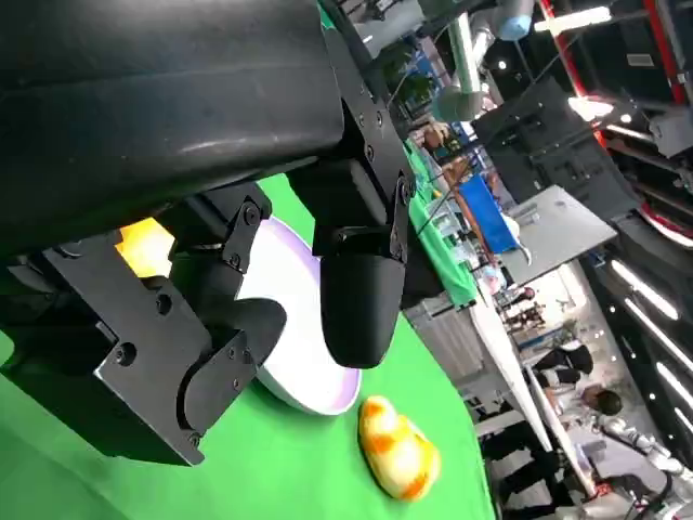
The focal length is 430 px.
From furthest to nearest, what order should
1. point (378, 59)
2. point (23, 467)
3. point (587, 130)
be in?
point (587, 130) → point (378, 59) → point (23, 467)

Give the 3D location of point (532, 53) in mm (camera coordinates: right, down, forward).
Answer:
(2286, -2656, 5374)

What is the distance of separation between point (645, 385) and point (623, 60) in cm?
372.2

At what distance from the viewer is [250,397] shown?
0.978 ft

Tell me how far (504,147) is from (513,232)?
1.302 metres

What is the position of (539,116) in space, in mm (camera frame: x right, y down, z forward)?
(1005, -782, 2274)

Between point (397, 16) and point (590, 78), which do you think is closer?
point (397, 16)

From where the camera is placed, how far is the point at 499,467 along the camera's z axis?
330.9 cm

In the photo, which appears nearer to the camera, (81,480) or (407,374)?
(81,480)

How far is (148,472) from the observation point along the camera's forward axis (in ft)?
0.668

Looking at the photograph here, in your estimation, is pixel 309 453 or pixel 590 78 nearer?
pixel 309 453

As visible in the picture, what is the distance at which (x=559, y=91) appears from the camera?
2.235 metres

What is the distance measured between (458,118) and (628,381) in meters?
4.788

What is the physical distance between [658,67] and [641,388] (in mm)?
3537

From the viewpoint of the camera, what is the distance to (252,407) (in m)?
0.295

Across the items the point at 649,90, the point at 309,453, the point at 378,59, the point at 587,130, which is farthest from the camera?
the point at 649,90

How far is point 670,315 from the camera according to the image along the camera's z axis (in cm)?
478.1

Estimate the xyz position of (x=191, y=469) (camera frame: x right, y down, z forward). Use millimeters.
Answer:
(-86, 111, 226)

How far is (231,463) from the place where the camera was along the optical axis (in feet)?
0.831

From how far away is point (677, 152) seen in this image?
4.086 metres

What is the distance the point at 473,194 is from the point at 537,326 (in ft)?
13.250

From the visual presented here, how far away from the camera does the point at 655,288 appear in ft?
16.094

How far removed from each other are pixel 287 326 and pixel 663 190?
5932 millimetres
